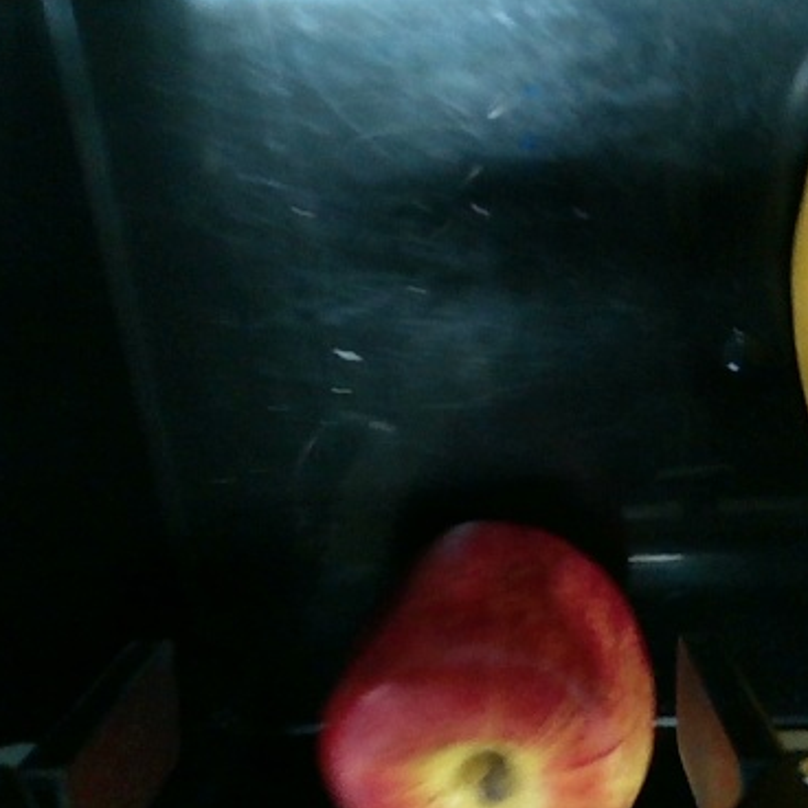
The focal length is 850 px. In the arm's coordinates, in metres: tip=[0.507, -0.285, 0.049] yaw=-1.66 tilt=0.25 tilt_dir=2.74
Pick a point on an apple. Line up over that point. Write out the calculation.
Apple: at (490, 719)
Spot straight below the gripper: (436, 634)
Offset right in the image ≈ 0.012 m
Offset up in the image ≈ -0.011 m
Image right, in the arm's axes = (cos(yaw), sin(yaw)) = (cos(-1.66), sin(-1.66)) = (-0.089, -0.996)
Image up, in the arm's axes = (-sin(yaw), cos(yaw)) = (0.996, -0.089)
Move = offset right * image right + offset up * image up = 0.012 * (-0.089, -0.996) + (-0.011) * (0.996, -0.089) = (-0.012, -0.011) m
Target = tip + move = (0.507, -0.285) + (-0.012, -0.011) = (0.495, -0.296) m
Length of the move = sqrt((-0.012)^2 + (-0.011)^2) = 0.016 m
Already lined up (within 0.02 m)? 0.016 < 0.02, so yes
